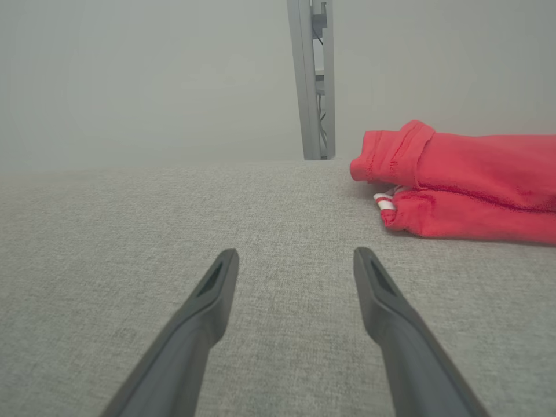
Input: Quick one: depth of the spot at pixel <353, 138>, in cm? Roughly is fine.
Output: Somewhere near 56 cm.
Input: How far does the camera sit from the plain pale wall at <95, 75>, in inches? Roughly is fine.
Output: The plain pale wall at <95, 75> sits about 24 in away.
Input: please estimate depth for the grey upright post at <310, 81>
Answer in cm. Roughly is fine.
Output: 52 cm, roughly.
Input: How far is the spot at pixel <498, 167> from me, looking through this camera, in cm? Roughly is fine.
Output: Around 16 cm.
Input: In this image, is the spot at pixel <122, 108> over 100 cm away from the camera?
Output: No.
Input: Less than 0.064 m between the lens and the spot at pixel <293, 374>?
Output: No.
